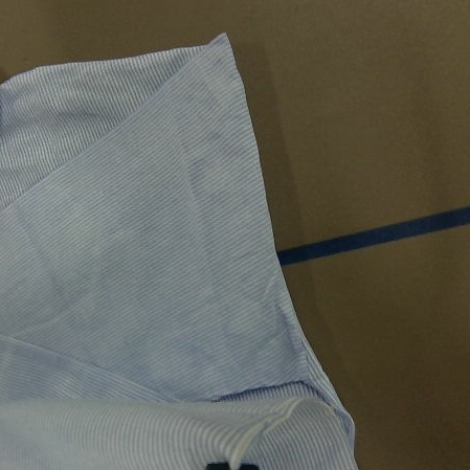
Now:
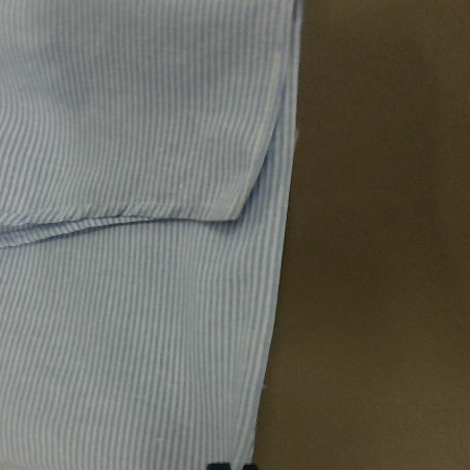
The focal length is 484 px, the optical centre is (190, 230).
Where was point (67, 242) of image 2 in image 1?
out of view
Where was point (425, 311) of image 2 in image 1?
out of view
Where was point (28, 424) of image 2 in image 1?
out of view
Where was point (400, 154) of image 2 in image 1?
out of view
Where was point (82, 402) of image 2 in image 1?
out of view
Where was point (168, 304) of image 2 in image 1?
out of view
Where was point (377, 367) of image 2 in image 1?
out of view
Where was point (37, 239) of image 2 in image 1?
out of view
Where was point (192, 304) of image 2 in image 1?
out of view
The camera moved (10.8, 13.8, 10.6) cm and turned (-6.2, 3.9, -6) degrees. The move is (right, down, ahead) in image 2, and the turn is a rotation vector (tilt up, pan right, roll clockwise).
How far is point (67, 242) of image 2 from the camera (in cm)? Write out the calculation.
Same point in image 1: out of view, so can't triangulate
Depth ≈ 22.6 cm
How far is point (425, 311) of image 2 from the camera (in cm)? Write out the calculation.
Same point in image 1: out of view, so can't triangulate
Depth ≈ 19.6 cm
